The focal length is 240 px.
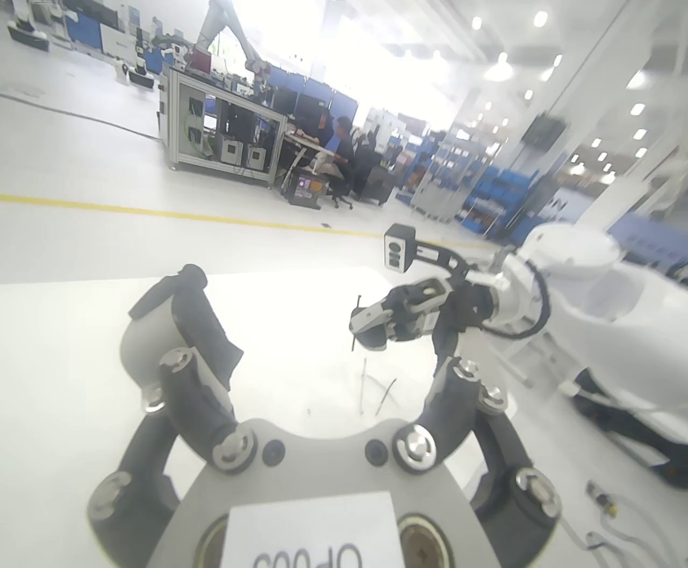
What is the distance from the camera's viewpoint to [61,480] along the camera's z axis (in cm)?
24.6

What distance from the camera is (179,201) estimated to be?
87.44 inches

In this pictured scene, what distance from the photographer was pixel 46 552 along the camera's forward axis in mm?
210

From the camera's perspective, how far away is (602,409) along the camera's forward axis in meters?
1.620

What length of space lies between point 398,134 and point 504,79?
2680 millimetres

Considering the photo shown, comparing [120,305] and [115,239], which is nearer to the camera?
[120,305]

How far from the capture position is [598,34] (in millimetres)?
3939

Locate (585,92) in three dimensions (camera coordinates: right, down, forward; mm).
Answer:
(4652, -3463, 4386)

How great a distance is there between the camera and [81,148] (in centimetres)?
241.3

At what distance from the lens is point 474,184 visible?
5.676m

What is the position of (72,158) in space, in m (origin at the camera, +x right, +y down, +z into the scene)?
(-2.358, -1.130, 2.190)

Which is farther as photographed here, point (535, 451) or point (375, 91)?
point (375, 91)

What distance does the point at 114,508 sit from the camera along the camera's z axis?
5.6 centimetres

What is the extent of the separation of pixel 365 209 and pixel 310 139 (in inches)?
63.56

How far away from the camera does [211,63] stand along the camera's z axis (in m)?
2.631

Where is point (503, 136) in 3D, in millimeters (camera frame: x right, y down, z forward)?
(3893, -3278, 5397)

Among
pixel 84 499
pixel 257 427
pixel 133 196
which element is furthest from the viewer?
pixel 133 196

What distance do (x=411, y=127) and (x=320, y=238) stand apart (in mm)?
4533

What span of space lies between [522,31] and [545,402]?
653.5 centimetres

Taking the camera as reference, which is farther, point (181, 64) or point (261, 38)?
point (261, 38)

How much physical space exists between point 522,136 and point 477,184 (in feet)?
3.755

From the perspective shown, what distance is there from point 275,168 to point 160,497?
11.819ft

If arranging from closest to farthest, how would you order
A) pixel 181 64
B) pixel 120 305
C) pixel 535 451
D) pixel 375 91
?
1. pixel 120 305
2. pixel 535 451
3. pixel 181 64
4. pixel 375 91
